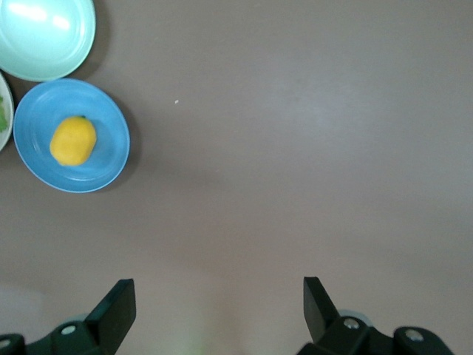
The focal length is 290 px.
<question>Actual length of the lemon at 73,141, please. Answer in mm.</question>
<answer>86 millimeters</answer>
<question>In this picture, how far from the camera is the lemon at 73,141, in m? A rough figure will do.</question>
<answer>0.46 meters</answer>
